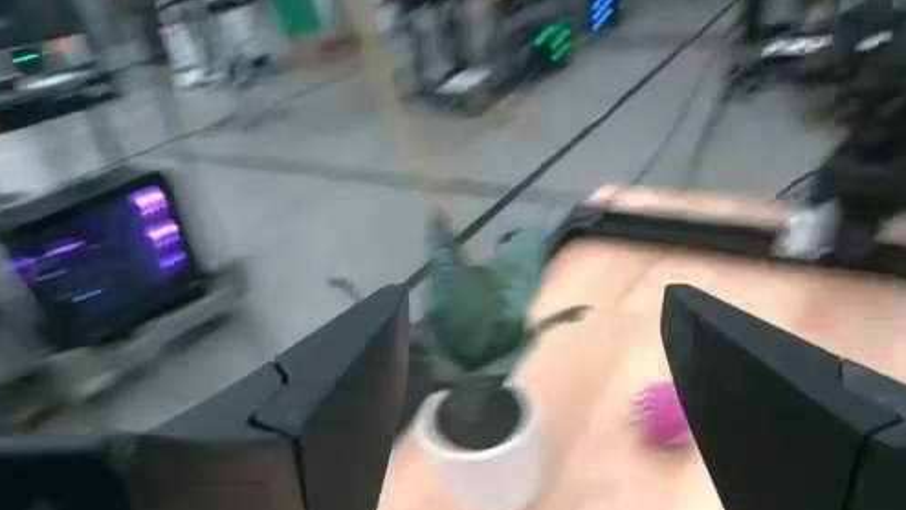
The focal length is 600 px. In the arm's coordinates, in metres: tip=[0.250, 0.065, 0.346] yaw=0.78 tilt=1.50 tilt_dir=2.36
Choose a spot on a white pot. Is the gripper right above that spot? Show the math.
White pot: at (492, 479)
Going straight down, the gripper lands: below the picture
Error right in the picture ~ -0.051 m
Error up in the picture ~ 0.234 m
Picture right, in the arm's axes = (cos(yaw), sin(yaw)) = (cos(0.78), sin(0.78)) = (0.711, 0.703)
Picture up, in the arm's axes = (-sin(yaw), cos(yaw)) = (-0.703, 0.711)
Move = error right * picture right + error up * picture up = -0.051 * (0.711, 0.703) + 0.234 * (-0.703, 0.711) = (-0.201, 0.131) m
Goal = tip + move = (0.250, 0.065) + (-0.201, 0.131) = (0.049, 0.196) m
Distance to move = sqrt((-0.201)**2 + 0.131**2) = 0.240 m
Lined up (within 0.02 m)? 0.240 >= 0.02, so no
